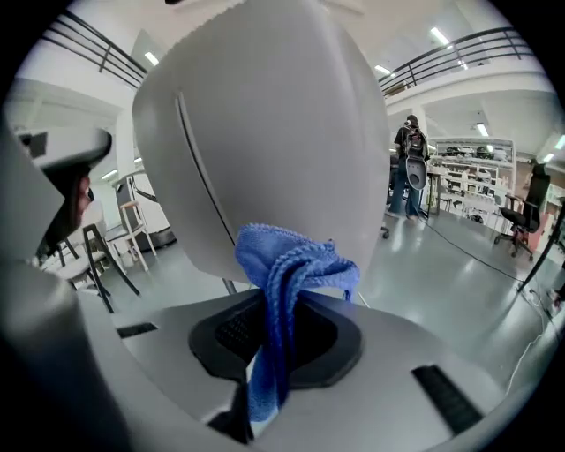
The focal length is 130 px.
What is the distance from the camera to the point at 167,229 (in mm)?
1480

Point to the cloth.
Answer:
[287,264]
